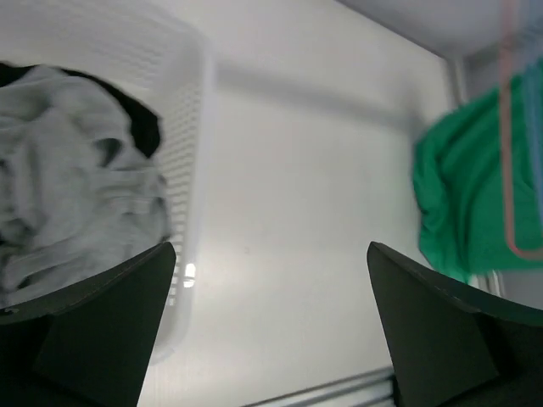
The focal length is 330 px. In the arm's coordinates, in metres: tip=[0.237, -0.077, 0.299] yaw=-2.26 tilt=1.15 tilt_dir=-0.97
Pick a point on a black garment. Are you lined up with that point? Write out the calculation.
Black garment: at (144, 127)
Spot straight below the gripper: (145, 261)
Offset right in the image ≈ -0.028 m
Offset up in the image ≈ 0.127 m
Image right, in the arm's axes = (cos(yaw), sin(yaw)) = (cos(-2.26), sin(-2.26)) = (-0.636, -0.772)
Image up, in the arm's axes = (-sin(yaw), cos(yaw)) = (0.772, -0.636)
Move = offset right × image right + offset up × image up = -0.028 × (-0.636, -0.772) + 0.127 × (0.772, -0.636) = (0.116, -0.059) m
Goal = tip + move = (0.237, -0.077) + (0.116, -0.059) = (0.353, -0.136) m
Distance to move = √(0.116² + (-0.059)²) = 0.130 m
Lined up (within 0.02 m)? 0.130 ≥ 0.02, so no
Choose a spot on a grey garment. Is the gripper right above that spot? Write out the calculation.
Grey garment: at (83, 195)
Spot straight below the gripper: (145, 261)
Offset right in the image ≈ -0.074 m
Offset up in the image ≈ 0.043 m
Image right, in the arm's axes = (cos(yaw), sin(yaw)) = (cos(-2.26), sin(-2.26)) = (-0.636, -0.772)
Image up, in the arm's axes = (-sin(yaw), cos(yaw)) = (0.772, -0.636)
Move = offset right × image right + offset up × image up = -0.074 × (-0.636, -0.772) + 0.043 × (0.772, -0.636) = (0.080, 0.030) m
Goal = tip + move = (0.237, -0.077) + (0.080, 0.030) = (0.317, -0.047) m
Distance to move = √(0.080² + 0.030²) = 0.085 m
Lined up (within 0.02 m)? 0.085 ≥ 0.02, so no
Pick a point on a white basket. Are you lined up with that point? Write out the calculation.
White basket: at (127, 42)
Spot straight below the gripper: (145, 261)
Offset right in the image ≈ -0.047 m
Offset up in the image ≈ 0.238 m
Image right, in the arm's axes = (cos(yaw), sin(yaw)) = (cos(-2.26), sin(-2.26)) = (-0.636, -0.772)
Image up, in the arm's axes = (-sin(yaw), cos(yaw)) = (0.772, -0.636)
Move = offset right × image right + offset up × image up = -0.047 × (-0.636, -0.772) + 0.238 × (0.772, -0.636) = (0.214, -0.115) m
Goal = tip + move = (0.237, -0.077) + (0.214, -0.115) = (0.451, -0.192) m
Distance to move = √(0.214² + (-0.115)²) = 0.243 m
Lined up (within 0.02 m)? 0.243 ≥ 0.02, so no
